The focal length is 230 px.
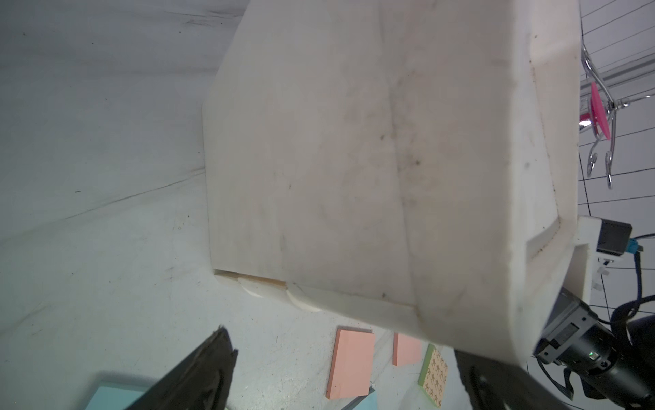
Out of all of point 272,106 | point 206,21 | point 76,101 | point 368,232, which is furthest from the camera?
point 206,21

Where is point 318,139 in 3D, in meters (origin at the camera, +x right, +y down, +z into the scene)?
(-0.008, -0.024, 0.089)

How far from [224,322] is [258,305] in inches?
1.40

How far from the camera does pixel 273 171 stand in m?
0.118

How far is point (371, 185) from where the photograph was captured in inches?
2.80

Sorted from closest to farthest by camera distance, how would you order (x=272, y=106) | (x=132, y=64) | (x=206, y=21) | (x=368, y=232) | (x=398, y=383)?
1. (x=368, y=232)
2. (x=272, y=106)
3. (x=132, y=64)
4. (x=206, y=21)
5. (x=398, y=383)

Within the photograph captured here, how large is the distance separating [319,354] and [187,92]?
0.322m

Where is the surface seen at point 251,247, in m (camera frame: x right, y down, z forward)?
(-0.056, 0.025, 0.148)

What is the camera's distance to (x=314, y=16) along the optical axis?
0.281 ft

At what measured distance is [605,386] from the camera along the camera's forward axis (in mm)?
211

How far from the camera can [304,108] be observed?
0.095 metres

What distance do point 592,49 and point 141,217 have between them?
0.782 m

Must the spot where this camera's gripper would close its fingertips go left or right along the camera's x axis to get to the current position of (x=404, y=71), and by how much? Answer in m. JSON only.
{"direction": "right", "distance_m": 0.017}

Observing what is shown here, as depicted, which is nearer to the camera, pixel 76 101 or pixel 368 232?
pixel 368 232

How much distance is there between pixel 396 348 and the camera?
401mm

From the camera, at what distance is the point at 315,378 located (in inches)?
11.44

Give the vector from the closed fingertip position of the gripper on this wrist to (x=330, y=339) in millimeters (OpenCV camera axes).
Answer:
(-12, 120, 218)

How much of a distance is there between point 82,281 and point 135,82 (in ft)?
0.527

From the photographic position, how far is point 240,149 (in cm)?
15.2

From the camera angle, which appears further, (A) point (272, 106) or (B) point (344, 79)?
(A) point (272, 106)

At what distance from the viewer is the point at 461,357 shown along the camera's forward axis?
0.287ft

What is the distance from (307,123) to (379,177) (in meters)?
0.042

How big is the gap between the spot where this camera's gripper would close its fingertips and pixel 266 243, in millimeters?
62

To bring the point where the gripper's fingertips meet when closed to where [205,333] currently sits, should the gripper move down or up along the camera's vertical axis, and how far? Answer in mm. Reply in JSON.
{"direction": "down", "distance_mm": 64}

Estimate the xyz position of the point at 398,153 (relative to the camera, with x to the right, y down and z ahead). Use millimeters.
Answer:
(16, -13, 63)

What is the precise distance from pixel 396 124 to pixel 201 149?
9.28 inches

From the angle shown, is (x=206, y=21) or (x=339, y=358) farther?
(x=339, y=358)
